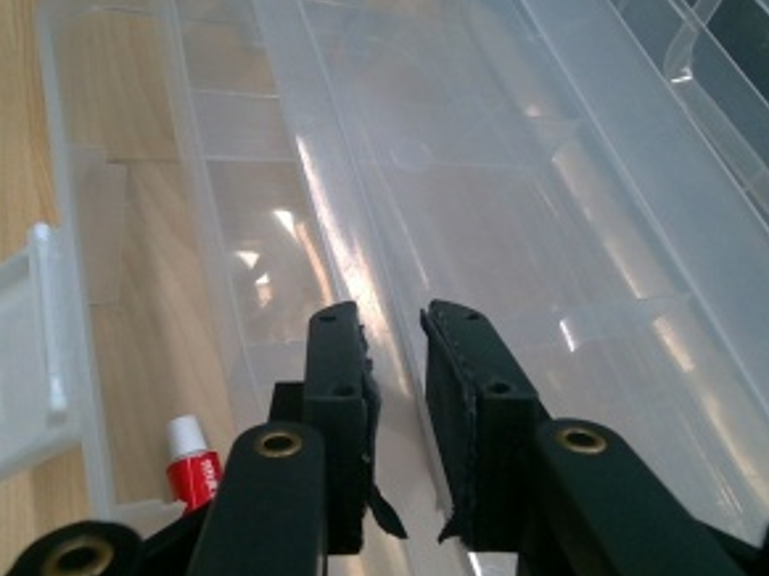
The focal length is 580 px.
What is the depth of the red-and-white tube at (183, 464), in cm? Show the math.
Actual span ≈ 1.8 cm
Opposite edges: (168, 472), (211, 451)
Span in the image = sqrt((211 - 168)^2 + (472 - 451)^2) = 48 px
Distance = focal length * actual span / span in the image = 580 * 1.8 / 48 = 21.8 cm
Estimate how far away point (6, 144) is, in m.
0.301
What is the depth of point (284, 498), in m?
0.061
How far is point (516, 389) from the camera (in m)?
0.077
